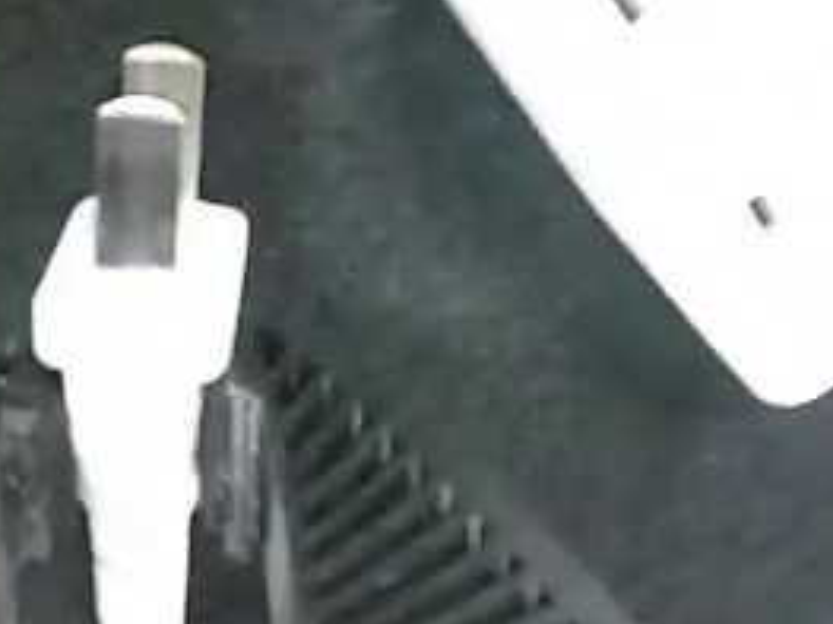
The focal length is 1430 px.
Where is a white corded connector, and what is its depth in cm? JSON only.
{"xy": [137, 299], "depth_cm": 11.2}
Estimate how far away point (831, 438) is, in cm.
13.3
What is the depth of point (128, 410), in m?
0.114
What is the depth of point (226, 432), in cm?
12.0
